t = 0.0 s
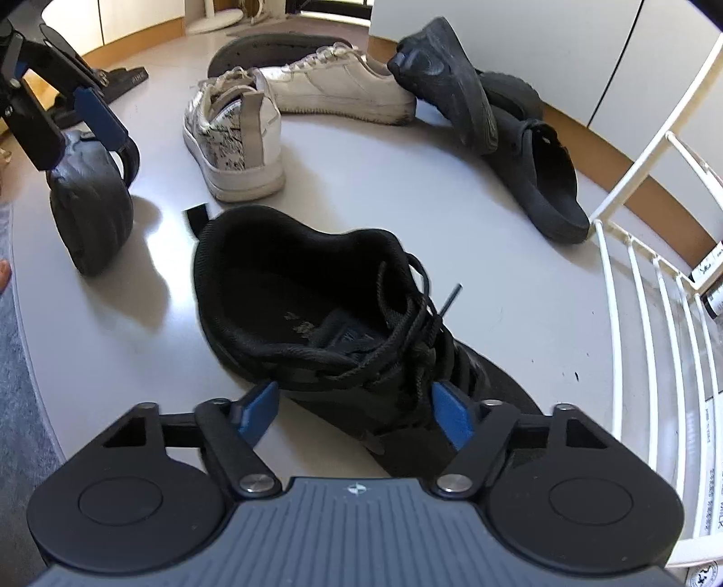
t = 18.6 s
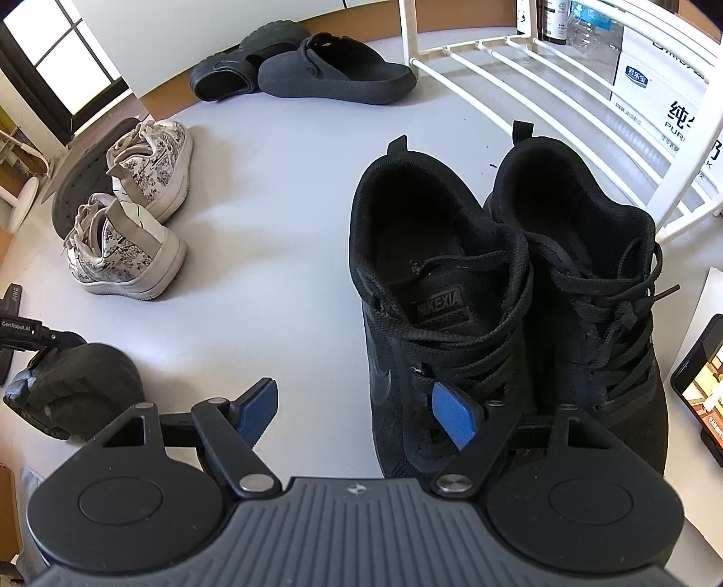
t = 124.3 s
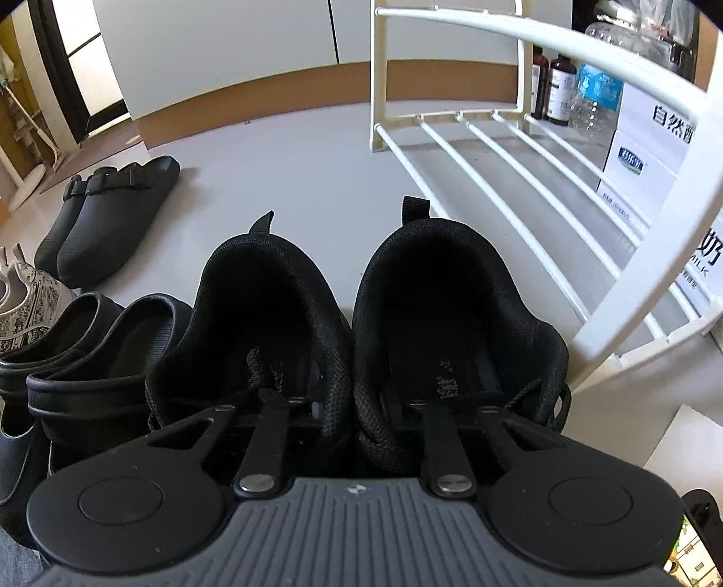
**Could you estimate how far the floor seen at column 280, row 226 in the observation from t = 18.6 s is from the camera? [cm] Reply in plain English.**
Measured from the camera, the floor seen at column 280, row 226 in the observation from t = 18.6 s is 35.0 cm away.

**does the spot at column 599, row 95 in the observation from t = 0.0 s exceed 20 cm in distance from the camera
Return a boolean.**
True

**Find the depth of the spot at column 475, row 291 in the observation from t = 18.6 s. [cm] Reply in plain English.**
The depth of the spot at column 475, row 291 in the observation from t = 18.6 s is 18.2 cm.

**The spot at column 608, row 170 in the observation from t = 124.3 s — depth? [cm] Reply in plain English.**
Looking through the camera, the spot at column 608, row 170 in the observation from t = 124.3 s is about 30.9 cm away.

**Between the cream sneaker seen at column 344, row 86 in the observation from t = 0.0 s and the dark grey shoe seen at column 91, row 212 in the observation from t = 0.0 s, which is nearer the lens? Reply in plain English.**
Looking at the dark grey shoe seen at column 91, row 212 in the observation from t = 0.0 s and the cream sneaker seen at column 344, row 86 in the observation from t = 0.0 s, the camera sits closer to the dark grey shoe.

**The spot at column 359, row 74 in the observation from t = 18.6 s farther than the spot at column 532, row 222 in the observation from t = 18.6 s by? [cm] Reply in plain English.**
The additional distance from the camera to the spot at column 359, row 74 in the observation from t = 18.6 s, beyond the spot at column 532, row 222 in the observation from t = 18.6 s, is 20.0 cm.

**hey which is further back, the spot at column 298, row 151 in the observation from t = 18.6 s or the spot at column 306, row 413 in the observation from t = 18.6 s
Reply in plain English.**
Seen from the camera, of the spot at column 298, row 151 in the observation from t = 18.6 s and the spot at column 306, row 413 in the observation from t = 18.6 s the further one is the spot at column 298, row 151 in the observation from t = 18.6 s.

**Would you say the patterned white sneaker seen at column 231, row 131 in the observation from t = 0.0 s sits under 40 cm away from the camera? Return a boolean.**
True

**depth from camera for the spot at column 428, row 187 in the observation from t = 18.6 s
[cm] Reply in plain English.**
The distance between the lens and the spot at column 428, row 187 in the observation from t = 18.6 s is 21.6 cm.

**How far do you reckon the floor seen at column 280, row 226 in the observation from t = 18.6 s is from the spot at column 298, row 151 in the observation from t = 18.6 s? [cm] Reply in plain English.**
The distance of the floor seen at column 280, row 226 in the observation from t = 18.6 s from the spot at column 298, row 151 in the observation from t = 18.6 s is about 12.9 cm.

